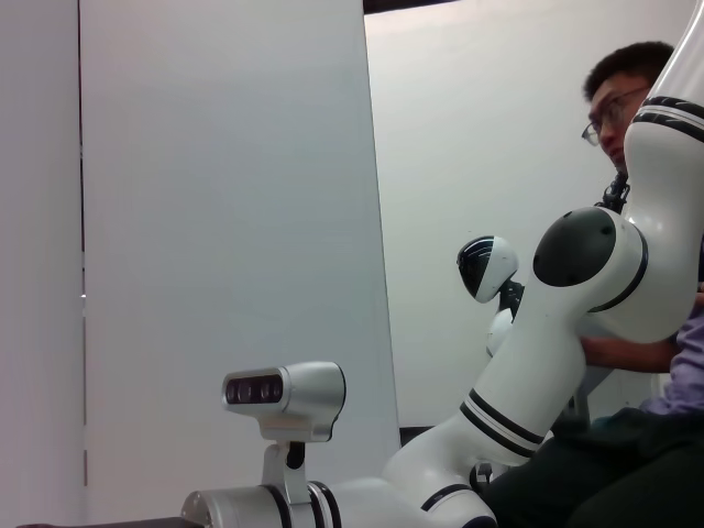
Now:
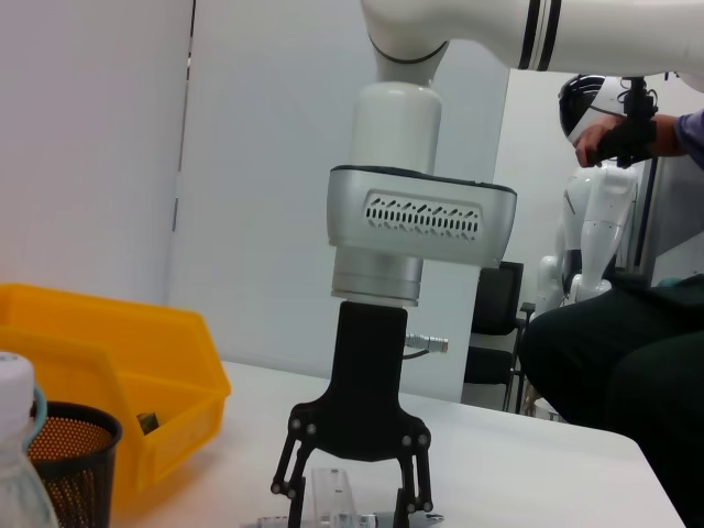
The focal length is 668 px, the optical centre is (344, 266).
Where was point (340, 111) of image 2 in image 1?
[238, 322]
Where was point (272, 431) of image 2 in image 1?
out of view
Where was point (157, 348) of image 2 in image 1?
out of view
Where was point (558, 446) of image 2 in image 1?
out of view
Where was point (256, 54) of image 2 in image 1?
[151, 282]
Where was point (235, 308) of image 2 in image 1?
out of view
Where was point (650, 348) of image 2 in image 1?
[590, 498]
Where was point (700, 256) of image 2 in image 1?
[625, 388]
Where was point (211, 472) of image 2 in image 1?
out of view
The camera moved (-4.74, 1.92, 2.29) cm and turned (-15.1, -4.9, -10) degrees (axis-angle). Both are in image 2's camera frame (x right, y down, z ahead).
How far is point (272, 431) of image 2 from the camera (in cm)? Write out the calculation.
Match in image 1: out of view, so can't triangulate
Estimated depth ≈ 64.5 cm
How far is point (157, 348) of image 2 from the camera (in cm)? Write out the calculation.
Match in image 1: out of view, so can't triangulate
Estimated depth ≈ 56.2 cm
